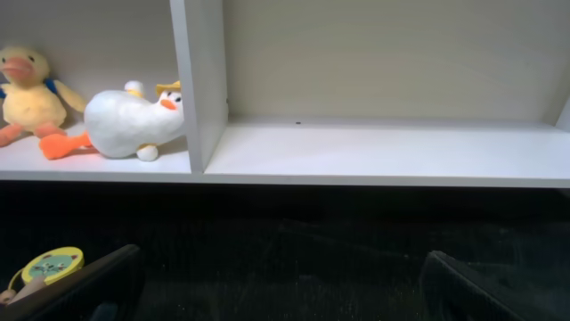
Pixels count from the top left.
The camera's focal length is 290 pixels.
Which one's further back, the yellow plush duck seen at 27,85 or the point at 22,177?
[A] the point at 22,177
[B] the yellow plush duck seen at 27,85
[B] the yellow plush duck seen at 27,85
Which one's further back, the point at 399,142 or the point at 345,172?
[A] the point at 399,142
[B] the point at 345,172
[A] the point at 399,142
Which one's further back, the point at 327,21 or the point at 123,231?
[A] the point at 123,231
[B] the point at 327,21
[B] the point at 327,21
